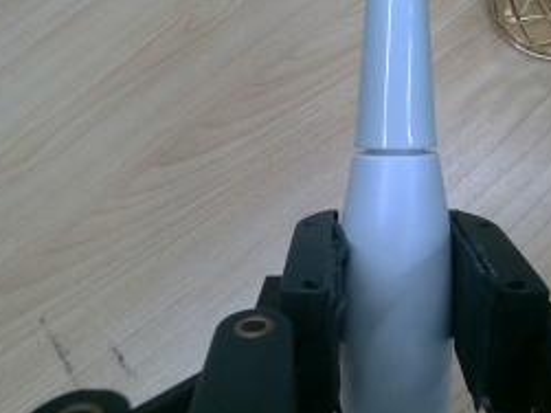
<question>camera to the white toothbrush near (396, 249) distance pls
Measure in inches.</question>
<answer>3.5 inches</answer>
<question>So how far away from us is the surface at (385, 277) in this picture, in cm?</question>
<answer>8.9 centimetres</answer>
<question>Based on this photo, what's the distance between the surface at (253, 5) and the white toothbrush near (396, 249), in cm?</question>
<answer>20.4 centimetres</answer>
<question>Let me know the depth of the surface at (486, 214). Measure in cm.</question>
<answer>19.8 centimetres</answer>
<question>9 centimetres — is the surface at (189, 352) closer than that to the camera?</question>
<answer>Nope</answer>
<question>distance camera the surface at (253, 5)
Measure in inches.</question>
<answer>10.0 inches</answer>
